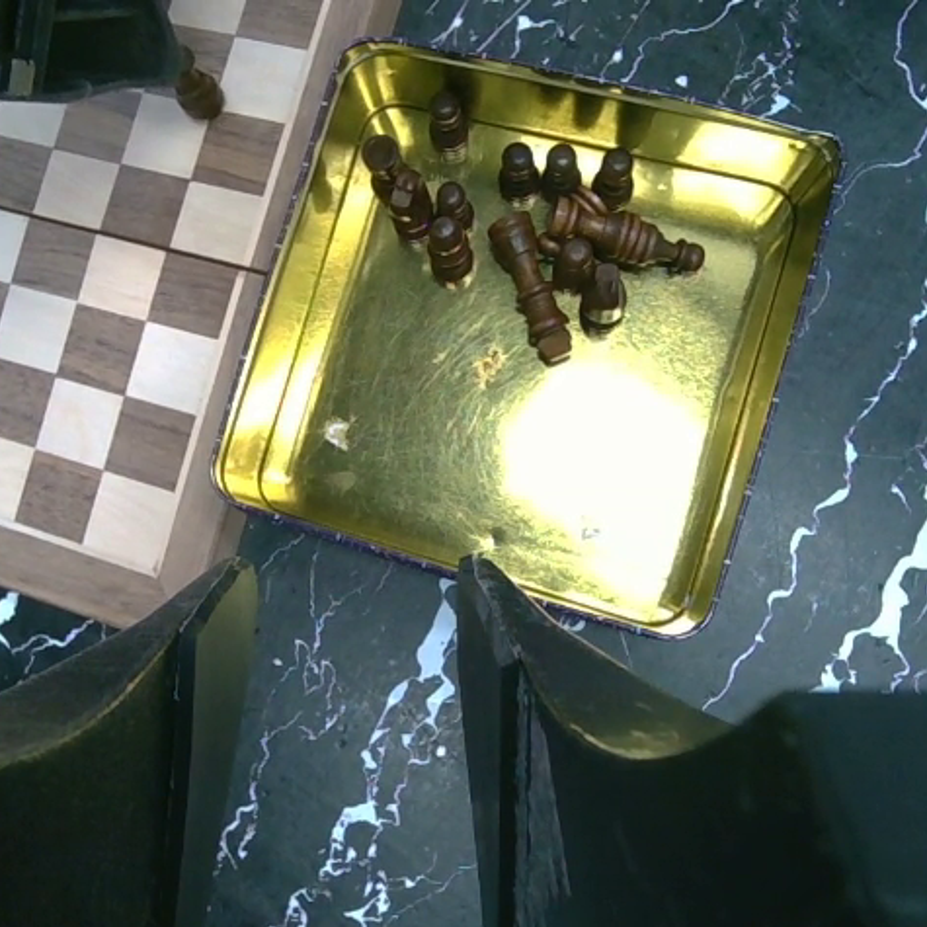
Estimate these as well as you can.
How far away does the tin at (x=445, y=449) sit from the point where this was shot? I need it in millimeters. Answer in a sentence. I'd estimate 325 mm.
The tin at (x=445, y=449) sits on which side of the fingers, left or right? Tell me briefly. My answer: right.
